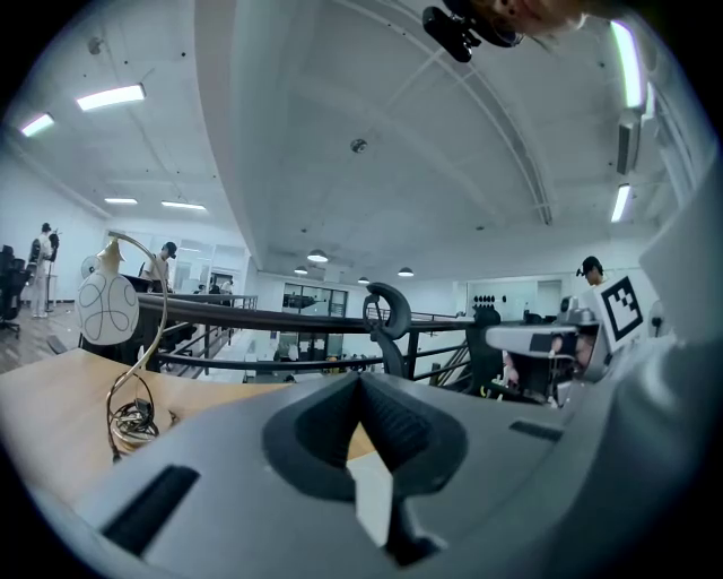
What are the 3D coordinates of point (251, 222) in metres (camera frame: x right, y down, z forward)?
(-1.916, -1.168, 2.565)

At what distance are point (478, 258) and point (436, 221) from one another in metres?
2.307

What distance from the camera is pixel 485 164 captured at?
2186 mm

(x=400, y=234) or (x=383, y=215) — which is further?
(x=400, y=234)

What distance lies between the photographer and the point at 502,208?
3135 mm

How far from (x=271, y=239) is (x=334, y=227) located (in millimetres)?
2161

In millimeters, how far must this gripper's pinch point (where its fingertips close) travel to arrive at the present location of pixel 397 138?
2973

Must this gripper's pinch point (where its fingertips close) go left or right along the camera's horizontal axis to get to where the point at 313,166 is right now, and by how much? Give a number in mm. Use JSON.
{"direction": "left", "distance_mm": 841}

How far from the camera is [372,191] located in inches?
124.91

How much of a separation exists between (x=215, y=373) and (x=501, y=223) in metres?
6.501

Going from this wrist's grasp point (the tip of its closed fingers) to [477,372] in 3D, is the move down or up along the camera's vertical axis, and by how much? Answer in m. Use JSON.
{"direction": "down", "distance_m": 0.569}

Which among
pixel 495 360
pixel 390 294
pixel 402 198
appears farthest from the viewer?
pixel 402 198

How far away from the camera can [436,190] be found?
2.979 m

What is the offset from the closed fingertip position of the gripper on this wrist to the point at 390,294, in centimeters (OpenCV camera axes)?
(7.6, -3.7, 36.8)

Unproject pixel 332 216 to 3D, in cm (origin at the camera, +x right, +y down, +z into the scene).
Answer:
(-71.4, -182.9, 407.2)

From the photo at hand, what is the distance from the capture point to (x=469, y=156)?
2.112 meters

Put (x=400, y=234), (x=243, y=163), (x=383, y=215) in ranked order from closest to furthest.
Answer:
(x=243, y=163)
(x=383, y=215)
(x=400, y=234)

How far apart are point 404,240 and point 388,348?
5.136m

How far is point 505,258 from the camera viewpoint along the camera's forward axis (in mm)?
4520

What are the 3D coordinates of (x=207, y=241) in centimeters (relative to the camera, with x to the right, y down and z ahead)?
(-408.8, -126.4, 353.0)

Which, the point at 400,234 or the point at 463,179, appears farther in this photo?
the point at 400,234

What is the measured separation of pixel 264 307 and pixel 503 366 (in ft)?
22.171

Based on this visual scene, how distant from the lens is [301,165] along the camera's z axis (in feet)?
8.254

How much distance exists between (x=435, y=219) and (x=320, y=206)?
9.355 feet

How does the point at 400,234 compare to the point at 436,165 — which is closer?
the point at 436,165

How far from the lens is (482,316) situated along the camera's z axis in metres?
1.200

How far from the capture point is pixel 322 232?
4.824 metres
